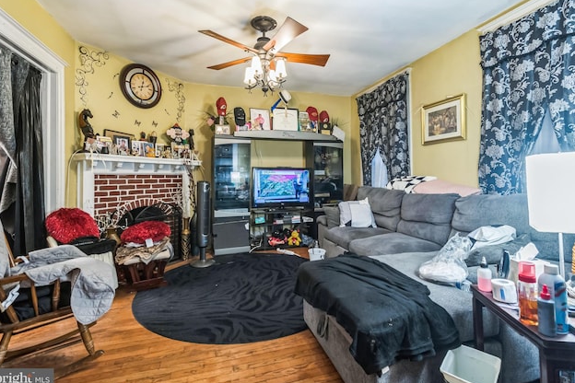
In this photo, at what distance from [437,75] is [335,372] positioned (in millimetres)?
3178

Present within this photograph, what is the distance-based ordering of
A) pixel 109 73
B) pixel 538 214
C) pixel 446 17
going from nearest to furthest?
1. pixel 538 214
2. pixel 446 17
3. pixel 109 73

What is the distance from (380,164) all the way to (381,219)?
1139 mm

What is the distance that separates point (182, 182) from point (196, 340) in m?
2.45

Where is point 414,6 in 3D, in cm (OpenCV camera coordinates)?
(107, -156, 229)

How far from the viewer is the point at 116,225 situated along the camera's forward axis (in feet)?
10.1

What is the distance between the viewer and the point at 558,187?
1043mm

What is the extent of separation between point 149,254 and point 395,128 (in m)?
3.30

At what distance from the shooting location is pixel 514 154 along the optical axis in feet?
7.52

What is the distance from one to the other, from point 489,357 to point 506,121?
2040 millimetres

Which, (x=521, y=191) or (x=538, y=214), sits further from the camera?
(x=521, y=191)

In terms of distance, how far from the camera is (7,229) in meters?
2.16

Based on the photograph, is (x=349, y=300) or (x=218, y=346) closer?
(x=349, y=300)

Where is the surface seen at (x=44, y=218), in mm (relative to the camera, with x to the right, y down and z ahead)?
(-2152, 241, 2353)

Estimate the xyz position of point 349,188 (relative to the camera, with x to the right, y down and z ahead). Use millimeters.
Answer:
(1001, -52, 4340)

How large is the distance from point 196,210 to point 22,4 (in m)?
2.41

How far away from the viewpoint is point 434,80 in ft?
10.3

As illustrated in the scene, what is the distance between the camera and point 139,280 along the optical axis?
2626 millimetres

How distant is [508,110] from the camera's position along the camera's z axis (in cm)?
233

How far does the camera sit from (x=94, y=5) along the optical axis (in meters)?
2.23

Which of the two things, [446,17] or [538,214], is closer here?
[538,214]

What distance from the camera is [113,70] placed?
3.12 metres

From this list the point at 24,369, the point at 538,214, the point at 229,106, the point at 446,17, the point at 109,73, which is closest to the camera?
the point at 538,214
